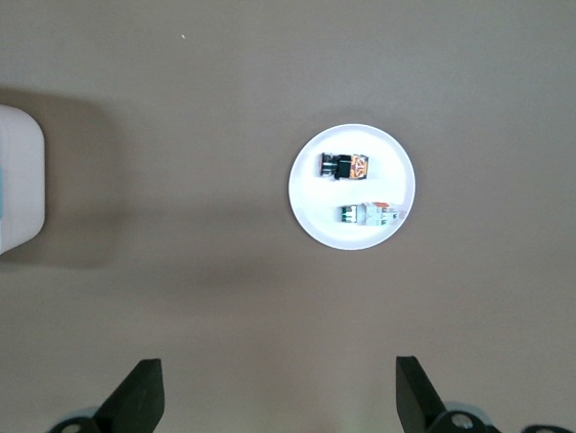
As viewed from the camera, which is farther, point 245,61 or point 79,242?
point 79,242

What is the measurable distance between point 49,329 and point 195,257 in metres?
0.271

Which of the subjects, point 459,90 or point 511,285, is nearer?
point 459,90

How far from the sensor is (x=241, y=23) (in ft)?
1.823

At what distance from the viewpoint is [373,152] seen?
0.579m

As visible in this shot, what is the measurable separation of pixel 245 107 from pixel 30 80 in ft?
1.013

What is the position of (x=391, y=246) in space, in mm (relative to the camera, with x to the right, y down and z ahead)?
(160, 46, 606)

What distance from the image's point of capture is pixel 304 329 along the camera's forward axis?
0.635 metres

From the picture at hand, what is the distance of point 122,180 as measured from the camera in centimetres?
60.2

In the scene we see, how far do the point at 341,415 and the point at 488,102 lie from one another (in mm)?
550

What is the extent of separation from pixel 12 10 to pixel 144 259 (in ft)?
1.277

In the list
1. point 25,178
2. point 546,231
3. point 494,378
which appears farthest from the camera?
point 494,378

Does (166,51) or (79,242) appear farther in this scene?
(79,242)

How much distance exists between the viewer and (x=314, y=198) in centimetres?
59.3

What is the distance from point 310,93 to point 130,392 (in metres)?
0.509

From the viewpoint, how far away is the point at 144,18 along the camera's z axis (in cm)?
55.9

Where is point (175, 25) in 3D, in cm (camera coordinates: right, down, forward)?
(-15.7, -26.7, 55.9)

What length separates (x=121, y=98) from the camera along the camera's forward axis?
58.0 cm

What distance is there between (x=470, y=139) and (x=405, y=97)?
11.5 centimetres

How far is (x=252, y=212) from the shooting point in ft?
1.981

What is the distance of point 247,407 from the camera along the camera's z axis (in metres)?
0.664

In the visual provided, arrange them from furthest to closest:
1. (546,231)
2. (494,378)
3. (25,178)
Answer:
(494,378)
(546,231)
(25,178)

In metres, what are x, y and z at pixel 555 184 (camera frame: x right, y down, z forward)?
(0.406, -0.048, 0.580)
